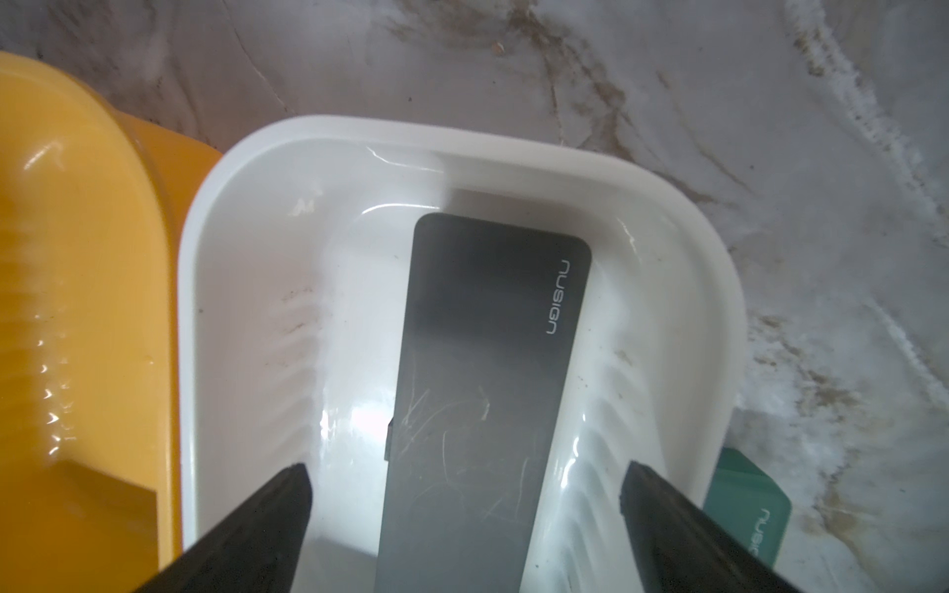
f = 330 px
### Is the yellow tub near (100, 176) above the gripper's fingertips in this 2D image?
Yes.

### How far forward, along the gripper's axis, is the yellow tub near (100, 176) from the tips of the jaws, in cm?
Roughly 11.0 centimetres.

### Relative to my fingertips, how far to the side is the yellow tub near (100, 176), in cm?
Maybe 18.6 centimetres to the left.

